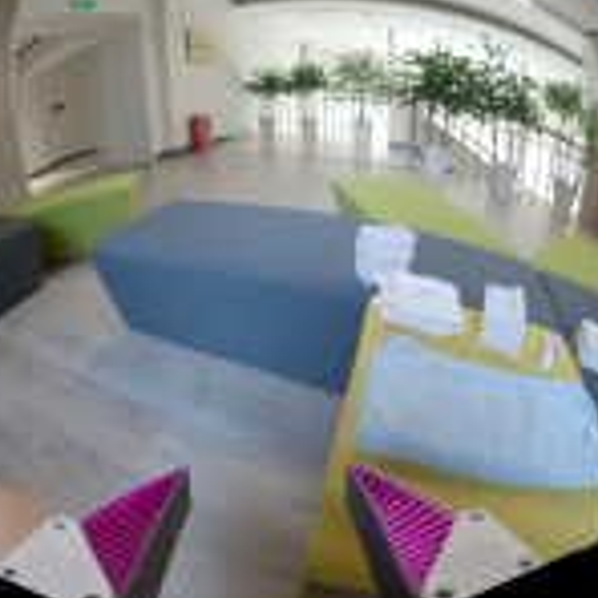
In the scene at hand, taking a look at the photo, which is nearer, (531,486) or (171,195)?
(531,486)

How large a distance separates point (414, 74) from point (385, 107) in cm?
206.5

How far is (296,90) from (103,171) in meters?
3.722

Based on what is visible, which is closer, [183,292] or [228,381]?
[183,292]

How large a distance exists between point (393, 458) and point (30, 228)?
1712 millimetres

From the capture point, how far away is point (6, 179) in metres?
2.196

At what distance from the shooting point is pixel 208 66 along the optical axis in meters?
4.895

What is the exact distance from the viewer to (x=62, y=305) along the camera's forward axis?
132.2cm

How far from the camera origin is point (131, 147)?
4.530 meters

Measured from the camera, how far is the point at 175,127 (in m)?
4.724

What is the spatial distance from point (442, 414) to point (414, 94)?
4249mm

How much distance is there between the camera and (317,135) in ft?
19.584

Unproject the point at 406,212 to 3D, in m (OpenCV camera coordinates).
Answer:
(0.396, -0.323, 1.234)

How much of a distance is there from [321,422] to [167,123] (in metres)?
5.158

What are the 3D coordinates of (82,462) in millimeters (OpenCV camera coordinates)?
(-547, 411, 707)

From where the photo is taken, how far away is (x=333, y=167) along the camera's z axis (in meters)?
4.055

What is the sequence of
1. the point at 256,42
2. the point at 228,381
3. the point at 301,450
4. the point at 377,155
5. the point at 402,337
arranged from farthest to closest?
1. the point at 256,42
2. the point at 377,155
3. the point at 228,381
4. the point at 301,450
5. the point at 402,337

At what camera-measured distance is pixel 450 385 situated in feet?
1.331

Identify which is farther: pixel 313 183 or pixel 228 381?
pixel 313 183

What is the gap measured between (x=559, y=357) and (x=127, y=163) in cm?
563.3

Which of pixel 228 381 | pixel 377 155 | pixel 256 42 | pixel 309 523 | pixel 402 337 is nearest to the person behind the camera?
pixel 402 337

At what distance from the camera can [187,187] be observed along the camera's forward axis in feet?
10.613

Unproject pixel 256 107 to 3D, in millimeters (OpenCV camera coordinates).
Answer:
(-744, -3919, 6378)
